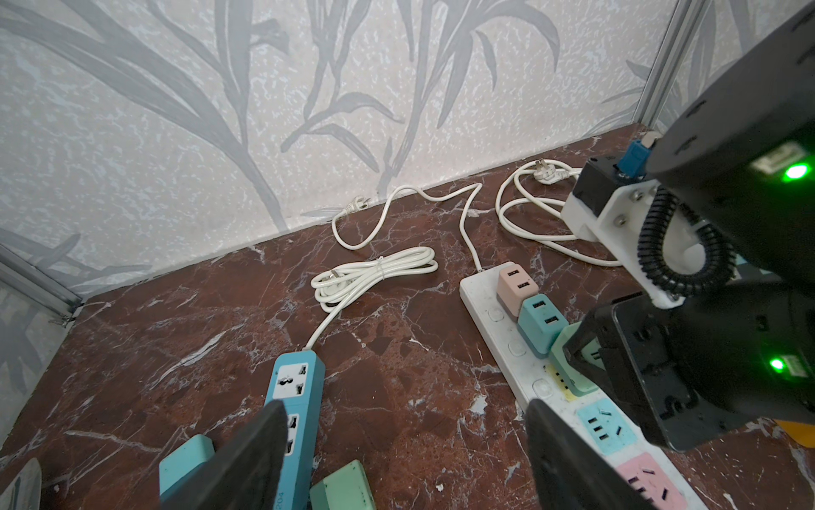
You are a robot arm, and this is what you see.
Scanning the image right to left, which of the white power strip at <522, 367> or the blue power strip at <298, 376> would the arm reach last?
the blue power strip

If a plate must go to the right of both the white power strip at <522, 367> and the blue power strip at <298, 376> in the image, which one must it go beside, the white power strip at <522, 367> or the blue power strip at <298, 376>?
the white power strip

